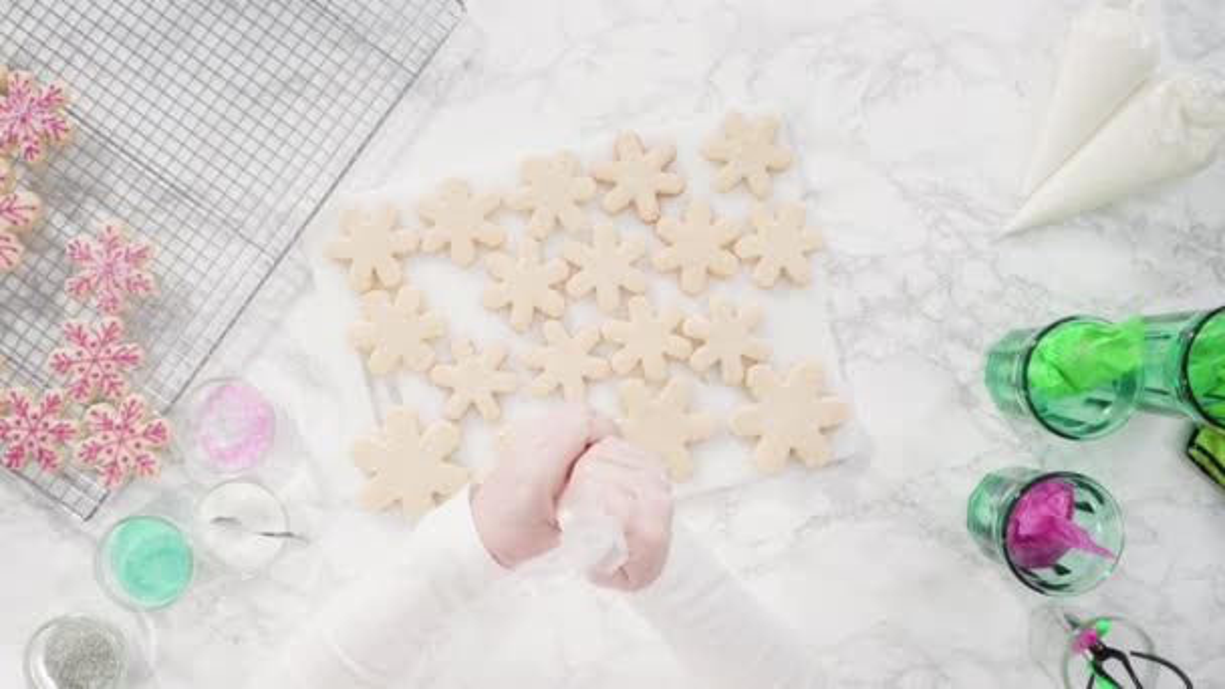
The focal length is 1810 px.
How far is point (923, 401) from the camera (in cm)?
144.3
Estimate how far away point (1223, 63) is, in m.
1.47
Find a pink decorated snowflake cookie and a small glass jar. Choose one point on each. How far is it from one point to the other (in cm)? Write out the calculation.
Pink decorated snowflake cookie: pixel (95, 359), depth ~ 137.1 cm
Small glass jar: pixel (1054, 407), depth ~ 138.0 cm
Difference in the image plane ~ 72.9 cm
Depth difference = 138.0 - 137.1 = 0.9 cm
Straight-line distance = sqrt(difference in the image plane**2 + depth difference**2) = sqrt(72.9**2 + 0.9**2) = 72.9 cm
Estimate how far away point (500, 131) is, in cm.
145.0
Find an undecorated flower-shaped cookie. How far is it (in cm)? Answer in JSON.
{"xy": [788, 418], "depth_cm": 141.5}
